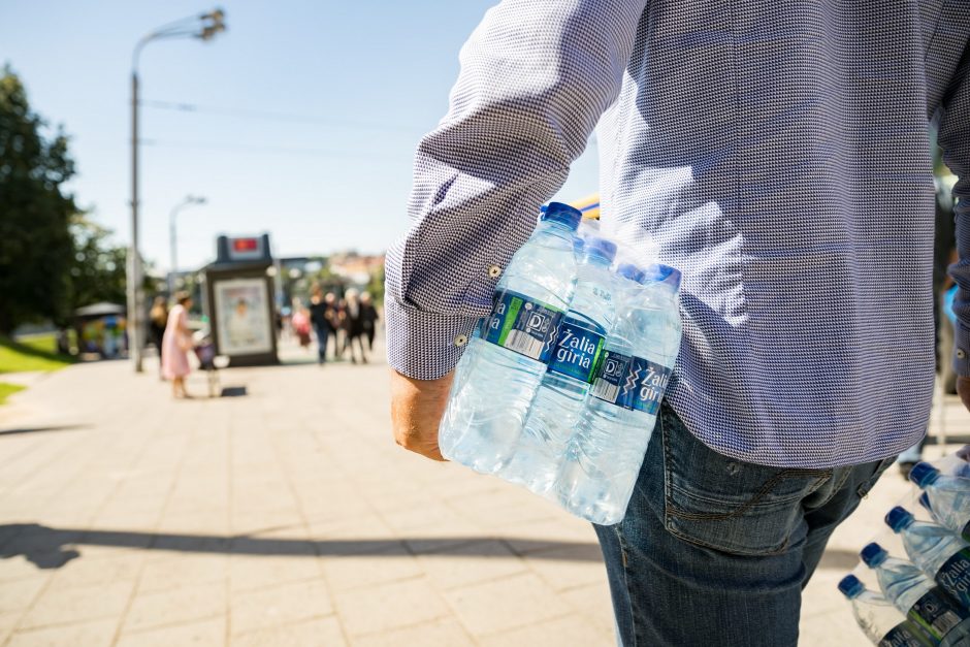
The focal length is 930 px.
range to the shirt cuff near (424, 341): 29.5 inches
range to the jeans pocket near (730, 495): 29.4 inches
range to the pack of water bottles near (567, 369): 30.1 inches
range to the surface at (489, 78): 27.9 inches
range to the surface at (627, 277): 30.4 inches
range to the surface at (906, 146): 31.3 inches
